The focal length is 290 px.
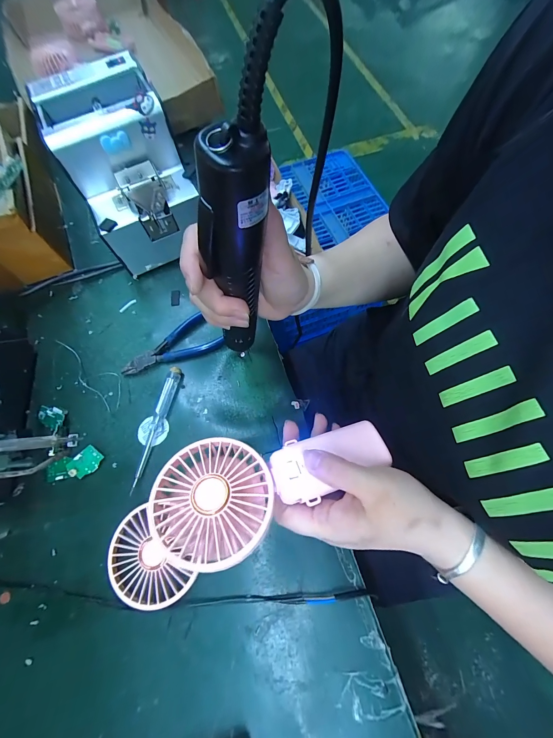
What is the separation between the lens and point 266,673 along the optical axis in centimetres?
25.0

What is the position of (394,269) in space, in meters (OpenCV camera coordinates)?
(0.132, -0.111, 0.326)

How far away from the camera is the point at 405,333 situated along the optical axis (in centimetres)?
25.4

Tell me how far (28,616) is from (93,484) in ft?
0.388

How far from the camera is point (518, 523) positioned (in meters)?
0.184

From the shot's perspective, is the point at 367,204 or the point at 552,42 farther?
the point at 367,204

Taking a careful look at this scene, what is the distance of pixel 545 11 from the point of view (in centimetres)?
16.2

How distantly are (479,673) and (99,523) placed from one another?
1128mm

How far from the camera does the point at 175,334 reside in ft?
1.191

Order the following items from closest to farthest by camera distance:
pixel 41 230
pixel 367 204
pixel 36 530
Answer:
pixel 36 530
pixel 41 230
pixel 367 204

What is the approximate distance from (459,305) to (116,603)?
385 millimetres

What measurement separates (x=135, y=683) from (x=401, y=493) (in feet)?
0.914

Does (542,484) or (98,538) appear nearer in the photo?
(542,484)

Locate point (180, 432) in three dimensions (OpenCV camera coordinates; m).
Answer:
(-0.106, 0.071, 0.325)

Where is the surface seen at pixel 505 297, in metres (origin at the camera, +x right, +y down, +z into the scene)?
(0.144, -0.045, 0.184)

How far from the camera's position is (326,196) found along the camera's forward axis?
3.046ft

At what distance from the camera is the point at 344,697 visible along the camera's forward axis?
243 mm

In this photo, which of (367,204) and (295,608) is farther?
(367,204)

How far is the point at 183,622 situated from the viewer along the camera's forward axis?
263 mm

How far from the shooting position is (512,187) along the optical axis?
0.178 metres

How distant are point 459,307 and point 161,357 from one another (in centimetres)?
30.8

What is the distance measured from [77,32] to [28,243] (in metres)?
0.599

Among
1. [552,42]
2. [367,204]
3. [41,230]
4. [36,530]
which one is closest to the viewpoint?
[552,42]
